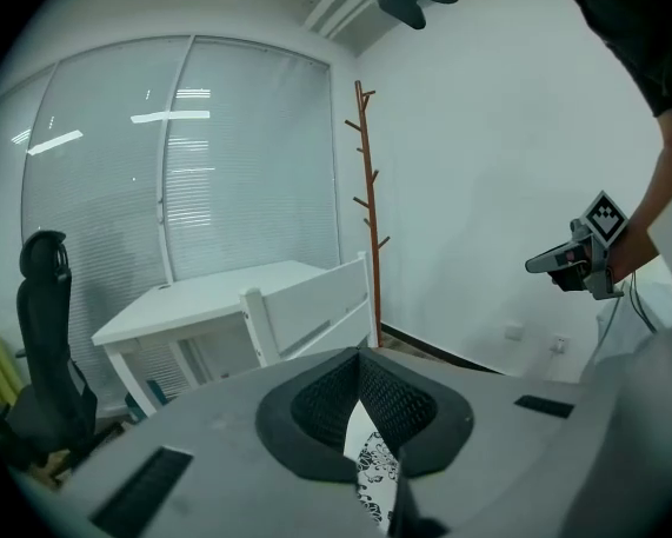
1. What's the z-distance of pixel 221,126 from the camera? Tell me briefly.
27.4 in, roughly.
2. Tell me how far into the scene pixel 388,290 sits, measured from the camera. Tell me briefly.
51.3 in.
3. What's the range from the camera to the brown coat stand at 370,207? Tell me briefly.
Close to 31.3 in.
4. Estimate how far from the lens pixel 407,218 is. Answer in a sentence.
The depth is 41.3 in.
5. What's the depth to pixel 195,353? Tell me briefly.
Roughly 32.9 in from the viewpoint.
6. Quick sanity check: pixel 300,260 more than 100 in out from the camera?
No
